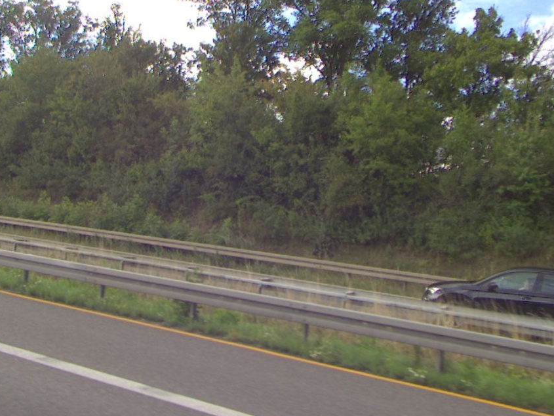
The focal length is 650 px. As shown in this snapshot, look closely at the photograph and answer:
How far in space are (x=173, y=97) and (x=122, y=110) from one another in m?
3.44

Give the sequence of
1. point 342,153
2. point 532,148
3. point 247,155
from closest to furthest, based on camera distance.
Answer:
point 532,148, point 342,153, point 247,155

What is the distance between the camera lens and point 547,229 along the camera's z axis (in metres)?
25.3

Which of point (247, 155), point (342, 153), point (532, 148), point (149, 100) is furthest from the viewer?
point (149, 100)

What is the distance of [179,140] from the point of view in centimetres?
3204

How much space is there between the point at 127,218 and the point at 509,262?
610 inches

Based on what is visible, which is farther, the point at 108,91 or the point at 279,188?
the point at 108,91

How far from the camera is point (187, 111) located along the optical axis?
33637 mm

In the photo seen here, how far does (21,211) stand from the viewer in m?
30.8

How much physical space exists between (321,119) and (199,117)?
18.4 ft

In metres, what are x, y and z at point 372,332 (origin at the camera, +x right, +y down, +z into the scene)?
(1.29, 1.66, 9.15)

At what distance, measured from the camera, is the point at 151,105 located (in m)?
35.1

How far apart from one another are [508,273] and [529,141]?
4936 mm

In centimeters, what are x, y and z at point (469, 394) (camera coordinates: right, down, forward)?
(238, 226, 842)

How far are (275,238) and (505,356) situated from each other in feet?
62.9

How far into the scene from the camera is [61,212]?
3025 centimetres

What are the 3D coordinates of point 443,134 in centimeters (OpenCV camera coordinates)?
(706, -302, 2927)

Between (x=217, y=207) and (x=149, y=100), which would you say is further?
(x=149, y=100)

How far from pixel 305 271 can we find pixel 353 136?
585cm

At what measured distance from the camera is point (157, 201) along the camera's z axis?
30.4 m

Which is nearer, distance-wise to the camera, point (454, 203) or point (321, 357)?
point (321, 357)

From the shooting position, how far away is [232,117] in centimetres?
3092

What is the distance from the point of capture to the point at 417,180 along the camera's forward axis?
85.5 feet
